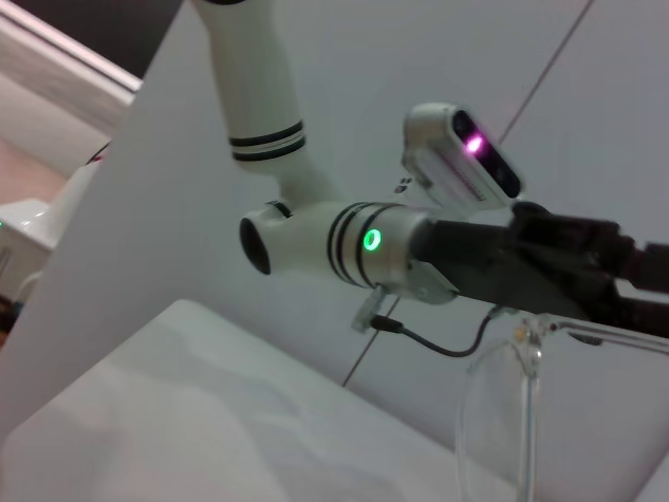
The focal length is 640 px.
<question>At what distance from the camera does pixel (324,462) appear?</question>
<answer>The estimated depth of pixel (324,462) from the camera is 56.3 cm.</answer>
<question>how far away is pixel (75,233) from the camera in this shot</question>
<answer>The z-distance from the camera to pixel (75,233) is 78.6 cm.</answer>
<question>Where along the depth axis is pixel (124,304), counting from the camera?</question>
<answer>Seen from the camera, pixel (124,304) lies at a depth of 79.5 cm.</answer>
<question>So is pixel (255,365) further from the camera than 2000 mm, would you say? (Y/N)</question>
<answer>N</answer>
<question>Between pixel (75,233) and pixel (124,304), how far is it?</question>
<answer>The distance from pixel (124,304) to pixel (75,233) is 10.4 cm.</answer>
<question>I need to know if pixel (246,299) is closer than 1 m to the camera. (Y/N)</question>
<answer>Y</answer>
